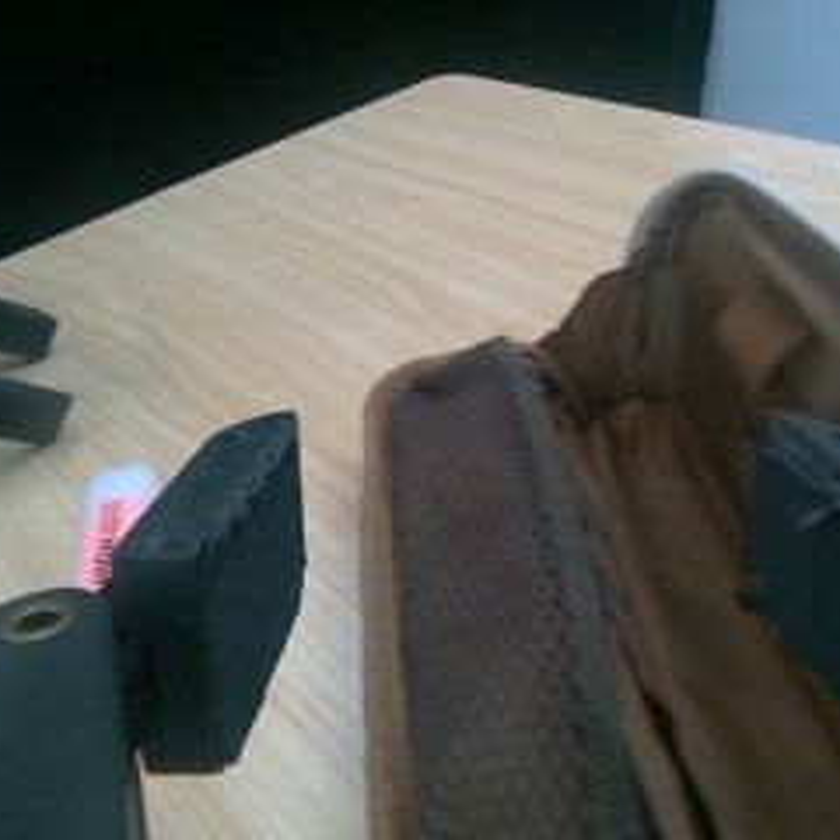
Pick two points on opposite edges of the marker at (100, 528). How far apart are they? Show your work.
Actual span: about 4.6 cm
Edges: (74, 575), (138, 463)
Apparent span = sqrt((138 - 74)^2 + (575 - 463)^2) = 129 px
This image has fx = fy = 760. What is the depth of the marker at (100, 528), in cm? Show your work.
Depth = focal length * actual span / apparent span = 760 * 4.6 / 129 = 27.1 cm
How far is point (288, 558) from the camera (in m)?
0.091
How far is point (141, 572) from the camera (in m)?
0.067
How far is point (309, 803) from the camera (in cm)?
19.4
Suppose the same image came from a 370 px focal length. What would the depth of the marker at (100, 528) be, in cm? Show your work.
Depth = focal length * actual span / apparent span = 370 * 4.6 / 129 = 13.2 cm
